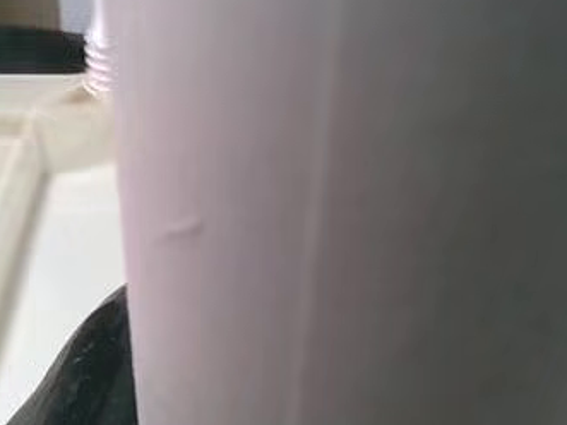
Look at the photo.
What's the straight distance from the spot at 357,247 over to the spot at 391,96 in cm? Round it. Leave out the unit.
Answer:
1
Is the spot at 507,98 at less than 11 centimetres from the camera?
Answer:
yes
Could you estimate how far the spot at 329,137 is from the camera in cm? Round it. Leave out the unit.
Answer:
5
The spot at 38,398 is it farther from camera than the spot at 343,41?
Answer:
yes
Camera distance of the spot at 357,247 in cm? Round it. Leave out the unit.
Answer:
5
In this picture, how far from the camera is the spot at 391,96 in cm? Round it. Leave out the unit.
Answer:
5
